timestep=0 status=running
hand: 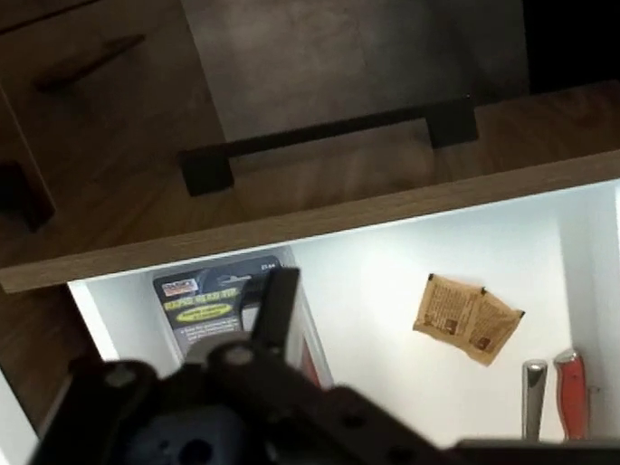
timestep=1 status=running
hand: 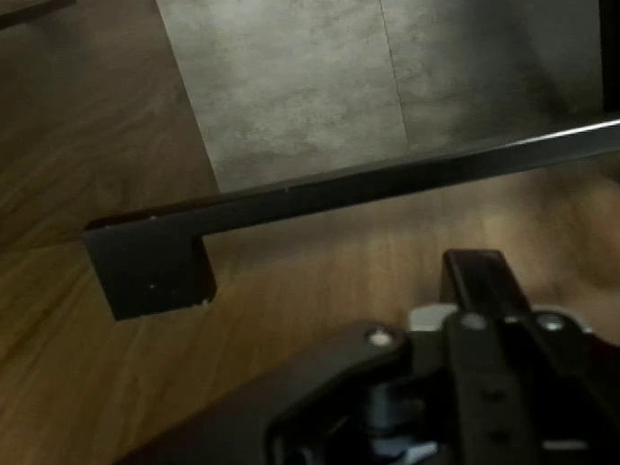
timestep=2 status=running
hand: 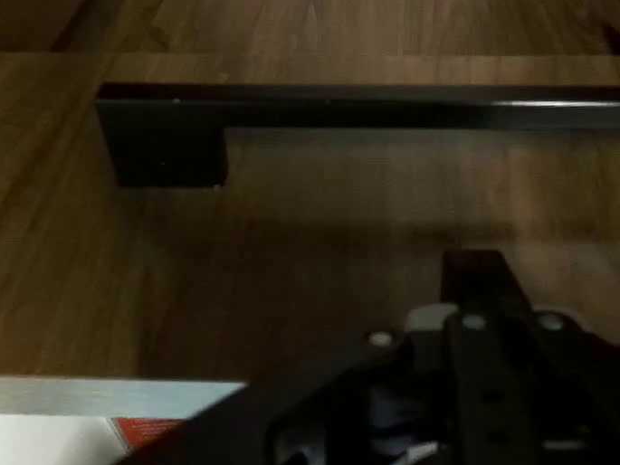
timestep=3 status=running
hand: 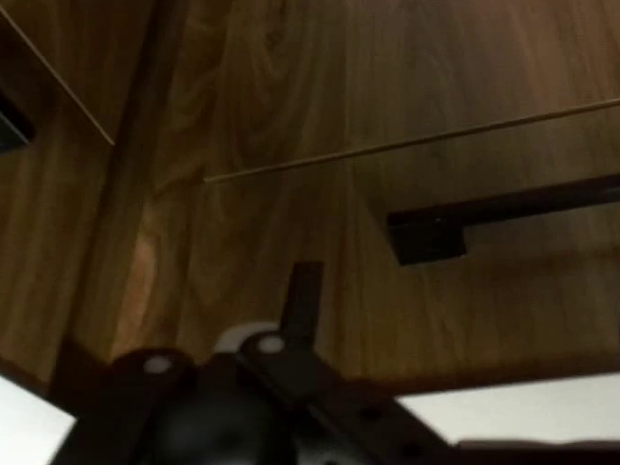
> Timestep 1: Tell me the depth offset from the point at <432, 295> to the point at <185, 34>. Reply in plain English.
The depth offset of the point at <185, 34> relative to the point at <432, 295> is 729 mm.
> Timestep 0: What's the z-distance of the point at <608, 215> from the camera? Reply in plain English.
The estimated depth of the point at <608, 215> from the camera is 441 mm.
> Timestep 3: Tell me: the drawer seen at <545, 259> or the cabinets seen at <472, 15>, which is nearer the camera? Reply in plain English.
Of the drawer seen at <545, 259> and the cabinets seen at <472, 15>, the shallower in depth is the drawer.
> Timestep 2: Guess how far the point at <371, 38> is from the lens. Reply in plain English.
Measured from the camera, the point at <371, 38> is 609 mm away.
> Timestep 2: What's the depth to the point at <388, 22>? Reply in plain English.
The distance between the lens and the point at <388, 22> is 629 mm.
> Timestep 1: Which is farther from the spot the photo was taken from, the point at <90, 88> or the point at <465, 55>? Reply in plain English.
Of the point at <90, 88> and the point at <465, 55>, the one with the larger depth is the point at <465, 55>.
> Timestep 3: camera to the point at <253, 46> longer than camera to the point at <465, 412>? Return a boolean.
true
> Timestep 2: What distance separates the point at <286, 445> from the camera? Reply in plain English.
The camera sees the point at <286, 445> at a depth of 98 mm.
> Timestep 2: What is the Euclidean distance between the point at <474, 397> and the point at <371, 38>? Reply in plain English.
The distance of the point at <474, 397> from the point at <371, 38> is about 554 mm.
